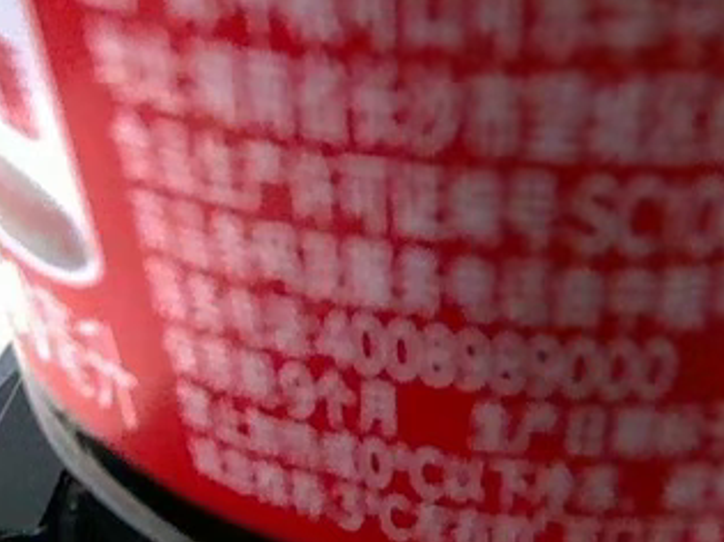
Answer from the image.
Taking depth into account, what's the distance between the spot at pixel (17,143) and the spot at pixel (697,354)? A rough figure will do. 4 centimeters.
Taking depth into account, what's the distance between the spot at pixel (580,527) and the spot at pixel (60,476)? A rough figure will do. 3 centimeters.
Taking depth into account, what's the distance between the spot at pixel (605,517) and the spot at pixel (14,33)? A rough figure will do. 4 centimeters.
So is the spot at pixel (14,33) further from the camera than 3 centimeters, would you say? Yes.
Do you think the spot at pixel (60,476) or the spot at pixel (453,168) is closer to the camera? The spot at pixel (453,168).
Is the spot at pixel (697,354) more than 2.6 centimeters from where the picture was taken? Yes.
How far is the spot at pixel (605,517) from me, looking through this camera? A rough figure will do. 5 centimeters.
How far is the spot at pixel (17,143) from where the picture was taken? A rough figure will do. 5 centimeters.
